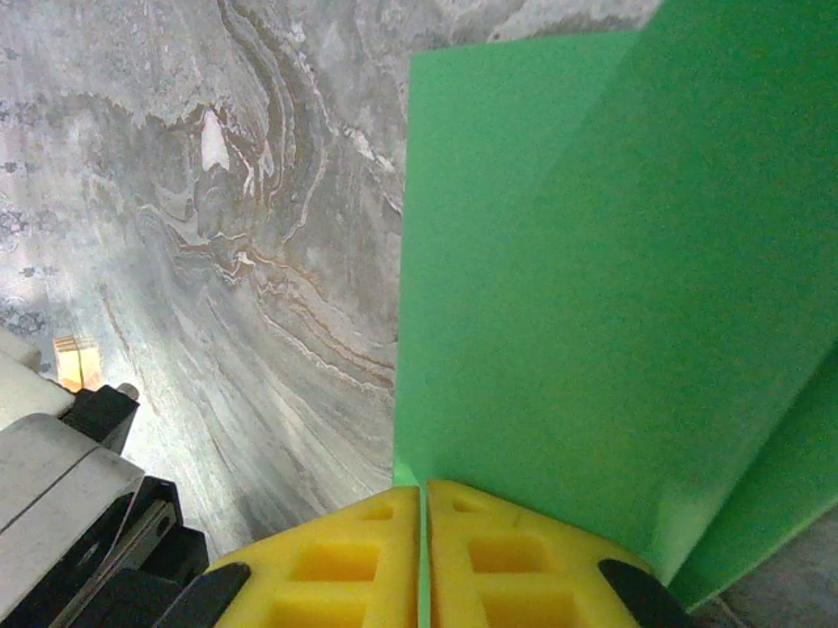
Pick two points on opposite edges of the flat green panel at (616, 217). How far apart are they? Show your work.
Real span ≈ 6.2 cm
Opposite edges: (616, 34), (616, 539)
Apparent span = 539 − 34 = 505 px
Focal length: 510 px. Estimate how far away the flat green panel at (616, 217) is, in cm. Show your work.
Depth = focal length × real span / apparent span = 510 × 6.2 / 505 = 6.3 cm
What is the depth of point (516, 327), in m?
0.07
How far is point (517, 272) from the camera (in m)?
0.07
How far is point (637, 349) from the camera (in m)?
0.06
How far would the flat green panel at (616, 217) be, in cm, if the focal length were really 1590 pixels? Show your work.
Depth = focal length × real span / apparent span = 1590 × 6.2 / 505 = 19.5 cm
